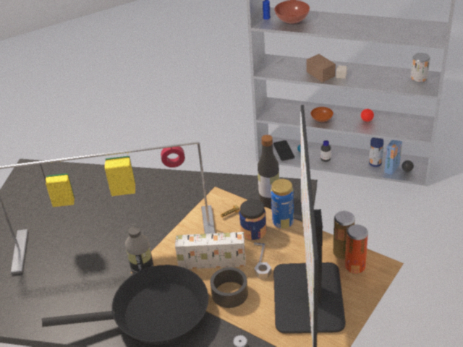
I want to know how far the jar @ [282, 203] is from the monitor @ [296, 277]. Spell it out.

twenty centimetres

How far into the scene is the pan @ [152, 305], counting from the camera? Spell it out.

one hundred eighty centimetres

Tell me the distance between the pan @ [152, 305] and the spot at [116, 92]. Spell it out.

two hundred fifty-four centimetres

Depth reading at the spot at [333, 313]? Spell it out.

one hundred seventy-four centimetres

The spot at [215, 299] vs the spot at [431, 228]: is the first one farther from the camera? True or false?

false

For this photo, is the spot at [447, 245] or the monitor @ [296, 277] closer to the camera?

the monitor @ [296, 277]

